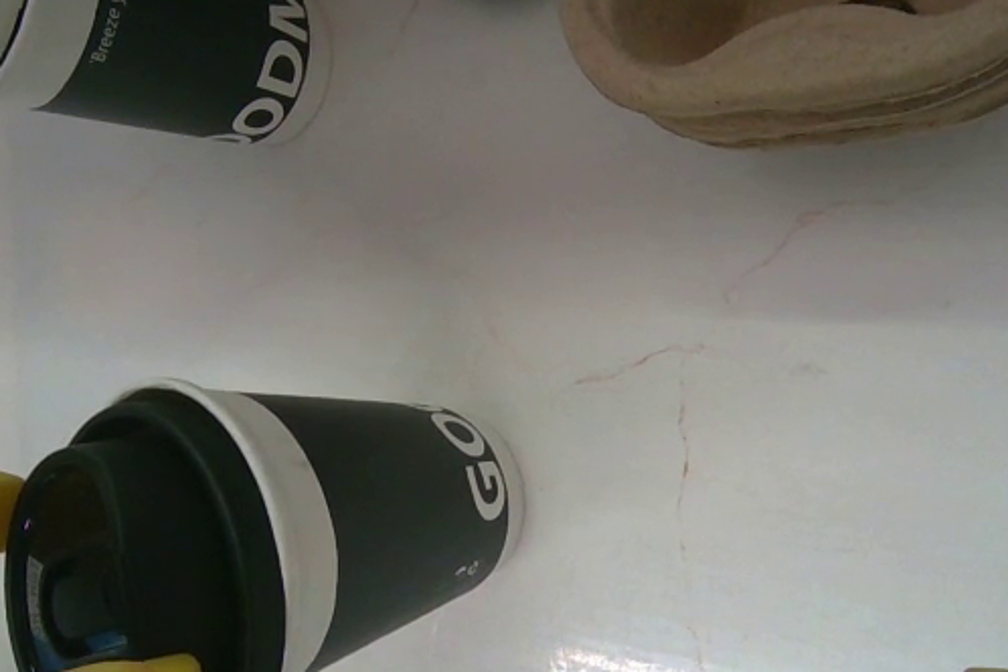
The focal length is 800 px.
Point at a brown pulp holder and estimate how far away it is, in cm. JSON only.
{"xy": [812, 57], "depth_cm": 14.0}
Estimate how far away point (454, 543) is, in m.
0.227
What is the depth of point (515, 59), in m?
0.256
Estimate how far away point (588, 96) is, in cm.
24.3
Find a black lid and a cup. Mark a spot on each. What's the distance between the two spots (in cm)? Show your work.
Black lid: pixel (140, 557), depth ≈ 15.6 cm
Cup: pixel (254, 533), depth ≈ 16.5 cm
Difference across the image ≈ 2.0 cm
Depth difference = 16.5 - 15.6 = 0.9 cm
Total distance = √(difference across the image² + depth difference²) = √(2.0² + 0.9²) = 2.2 cm
